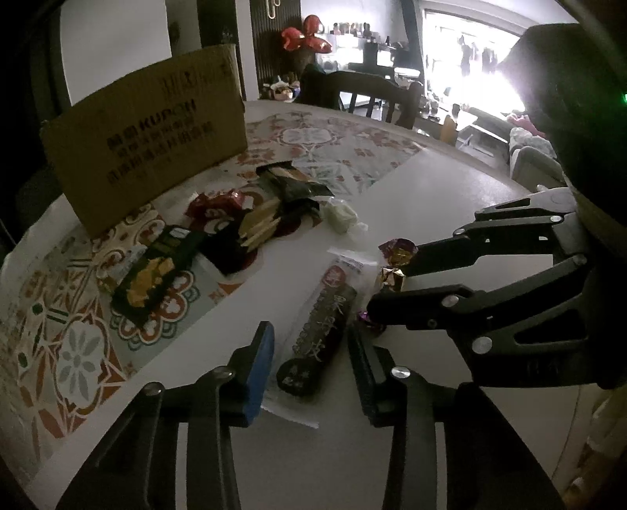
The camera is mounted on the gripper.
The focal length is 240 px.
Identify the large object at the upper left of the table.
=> It is a brown cardboard box with dark printing on its side.
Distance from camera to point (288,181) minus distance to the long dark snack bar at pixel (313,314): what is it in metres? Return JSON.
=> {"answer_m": 0.07}
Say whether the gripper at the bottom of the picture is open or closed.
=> The gripper at the bottom is open, with a gap between its two fingers.
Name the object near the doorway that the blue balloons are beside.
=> The balloons are red, not blue; they're above a basket-like item by a dark slatted panel.
